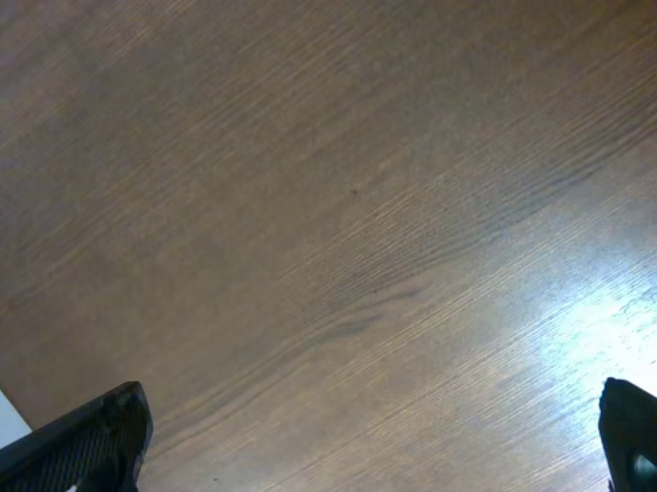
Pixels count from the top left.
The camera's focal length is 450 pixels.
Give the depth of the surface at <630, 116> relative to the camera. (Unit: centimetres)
It's about 31.2 centimetres away.
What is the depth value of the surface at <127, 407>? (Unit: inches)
The camera is 3.6 inches from the surface at <127, 407>.
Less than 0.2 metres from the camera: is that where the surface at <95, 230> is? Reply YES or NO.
NO
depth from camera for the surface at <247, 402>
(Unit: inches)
Depth: 14.5 inches.
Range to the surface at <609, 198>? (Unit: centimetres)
Estimated at 32.0 centimetres.
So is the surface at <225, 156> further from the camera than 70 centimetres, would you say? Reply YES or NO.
NO
